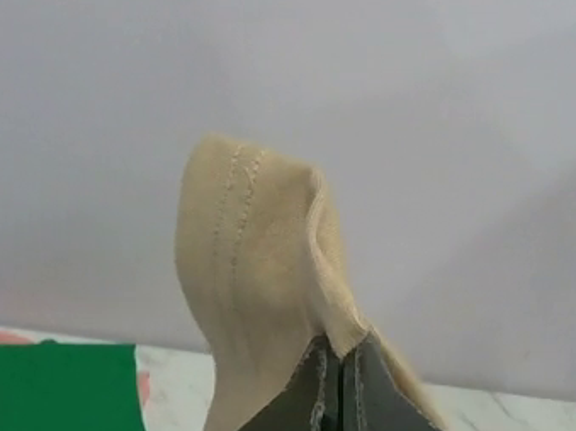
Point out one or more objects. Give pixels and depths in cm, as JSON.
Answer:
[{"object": "tan cloth", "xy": [252, 263], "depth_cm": 15.6}]

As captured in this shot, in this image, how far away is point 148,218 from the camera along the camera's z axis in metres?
0.87

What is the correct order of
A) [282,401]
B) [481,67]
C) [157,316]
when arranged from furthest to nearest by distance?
[157,316], [481,67], [282,401]

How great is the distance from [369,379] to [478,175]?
83.8 centimetres

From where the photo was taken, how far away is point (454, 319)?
3.392 ft

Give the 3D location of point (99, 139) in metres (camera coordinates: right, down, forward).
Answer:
(-0.220, -0.088, 0.813)

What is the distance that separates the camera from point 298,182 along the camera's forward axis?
0.491 feet

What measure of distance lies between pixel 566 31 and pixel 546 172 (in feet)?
0.65

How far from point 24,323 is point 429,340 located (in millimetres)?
597

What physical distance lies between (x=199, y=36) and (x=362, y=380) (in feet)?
2.31

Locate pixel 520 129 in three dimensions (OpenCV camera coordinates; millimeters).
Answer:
(313, -116, 880)

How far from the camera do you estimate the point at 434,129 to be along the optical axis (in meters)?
0.86

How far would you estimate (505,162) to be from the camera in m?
0.90

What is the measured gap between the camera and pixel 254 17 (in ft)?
2.52

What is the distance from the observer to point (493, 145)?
2.911 ft

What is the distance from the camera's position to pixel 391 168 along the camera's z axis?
34.84 inches

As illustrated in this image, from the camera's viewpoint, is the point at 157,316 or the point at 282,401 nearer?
the point at 282,401

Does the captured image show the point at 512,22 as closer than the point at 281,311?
No
